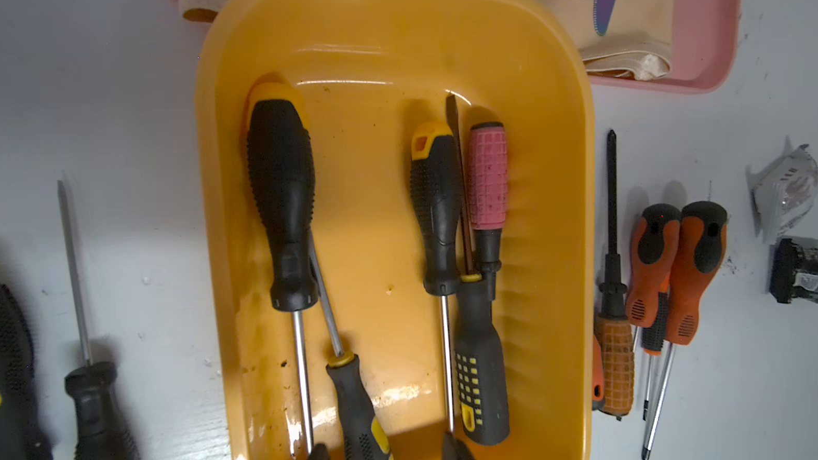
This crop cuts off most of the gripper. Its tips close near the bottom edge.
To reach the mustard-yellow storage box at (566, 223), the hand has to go right.
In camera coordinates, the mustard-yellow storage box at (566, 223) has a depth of 17cm.
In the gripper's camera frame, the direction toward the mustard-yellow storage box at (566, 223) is up.
